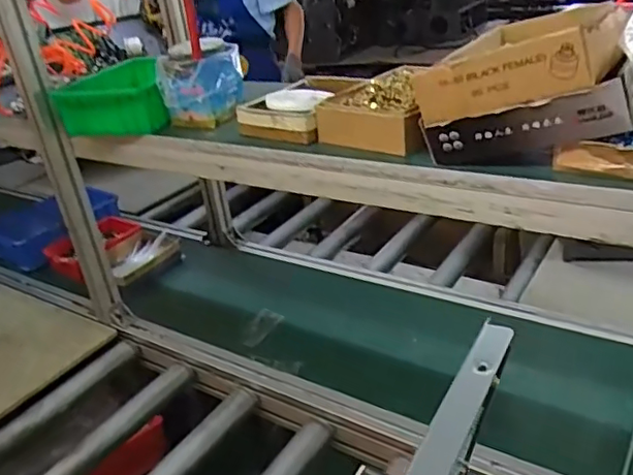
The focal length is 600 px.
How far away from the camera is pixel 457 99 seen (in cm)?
61.4

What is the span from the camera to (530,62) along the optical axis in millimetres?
562

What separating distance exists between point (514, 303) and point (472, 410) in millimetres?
925

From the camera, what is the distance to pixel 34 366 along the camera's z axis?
1282mm

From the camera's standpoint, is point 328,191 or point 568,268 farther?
point 568,268

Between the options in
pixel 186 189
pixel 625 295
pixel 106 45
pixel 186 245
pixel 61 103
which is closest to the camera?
pixel 61 103

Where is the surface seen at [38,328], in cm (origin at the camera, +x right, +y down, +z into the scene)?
(-59.3, 19.5, 128.2)

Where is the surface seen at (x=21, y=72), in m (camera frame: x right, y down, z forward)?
(-0.514, -0.287, 1.045)

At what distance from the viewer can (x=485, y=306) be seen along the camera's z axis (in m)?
1.115

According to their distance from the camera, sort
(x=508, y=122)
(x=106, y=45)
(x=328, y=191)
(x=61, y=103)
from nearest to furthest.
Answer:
(x=508, y=122) → (x=328, y=191) → (x=61, y=103) → (x=106, y=45)

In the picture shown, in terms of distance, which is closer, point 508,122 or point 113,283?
point 508,122

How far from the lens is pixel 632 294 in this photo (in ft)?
3.776

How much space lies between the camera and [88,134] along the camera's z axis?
3.405 feet

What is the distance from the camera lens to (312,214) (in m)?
1.621

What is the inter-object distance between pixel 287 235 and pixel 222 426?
2.218 feet

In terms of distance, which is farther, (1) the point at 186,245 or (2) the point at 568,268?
(1) the point at 186,245

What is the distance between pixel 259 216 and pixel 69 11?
1.321m

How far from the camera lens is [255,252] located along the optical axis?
1425mm

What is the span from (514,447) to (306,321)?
1.758 ft

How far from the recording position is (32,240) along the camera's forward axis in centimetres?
150.4

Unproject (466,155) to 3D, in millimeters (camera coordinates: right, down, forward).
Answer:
(163, -89, 655)

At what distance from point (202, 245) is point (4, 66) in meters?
0.585

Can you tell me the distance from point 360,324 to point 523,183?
2.059 ft
